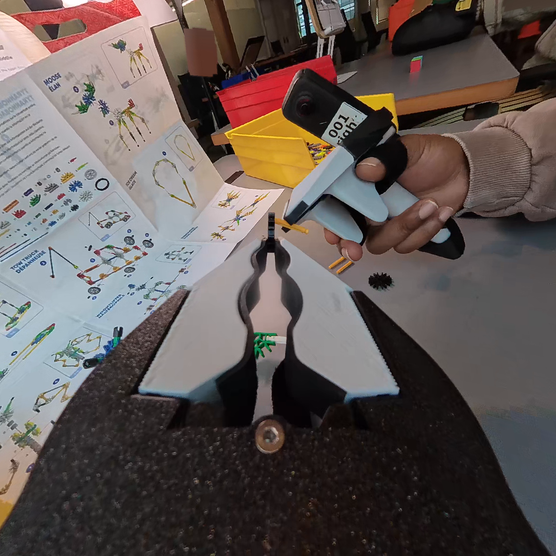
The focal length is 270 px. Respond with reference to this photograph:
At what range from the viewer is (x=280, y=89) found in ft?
2.179

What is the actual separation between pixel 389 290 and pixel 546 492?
16.3cm

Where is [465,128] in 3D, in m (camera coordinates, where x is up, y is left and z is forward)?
(0.293, -0.366, 0.512)

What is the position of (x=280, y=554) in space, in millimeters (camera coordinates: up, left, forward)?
(-40, 0, 40)

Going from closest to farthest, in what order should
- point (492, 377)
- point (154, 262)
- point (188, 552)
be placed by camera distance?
point (188, 552) < point (492, 377) < point (154, 262)

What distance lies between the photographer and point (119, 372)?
68mm

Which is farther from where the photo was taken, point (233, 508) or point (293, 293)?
point (293, 293)

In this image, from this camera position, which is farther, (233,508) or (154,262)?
(154,262)

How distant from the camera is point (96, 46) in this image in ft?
1.071

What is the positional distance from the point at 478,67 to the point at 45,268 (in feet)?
3.131

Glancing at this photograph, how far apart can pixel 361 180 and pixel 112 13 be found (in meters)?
0.515

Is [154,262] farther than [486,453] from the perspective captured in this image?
Yes

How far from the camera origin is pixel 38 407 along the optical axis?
0.898 feet

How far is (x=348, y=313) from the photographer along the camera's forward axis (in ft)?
0.287

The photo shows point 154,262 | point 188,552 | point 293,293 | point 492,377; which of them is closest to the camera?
point 188,552

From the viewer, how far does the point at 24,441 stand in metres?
0.249

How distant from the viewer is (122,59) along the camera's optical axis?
0.356 meters

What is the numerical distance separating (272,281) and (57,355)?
27.6 cm

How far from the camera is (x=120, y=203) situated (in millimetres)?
407

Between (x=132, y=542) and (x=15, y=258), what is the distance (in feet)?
1.437

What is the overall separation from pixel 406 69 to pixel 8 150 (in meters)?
1.032

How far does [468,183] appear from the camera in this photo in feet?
0.719

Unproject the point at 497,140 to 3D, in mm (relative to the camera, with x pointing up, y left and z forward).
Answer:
(113, -179, 215)
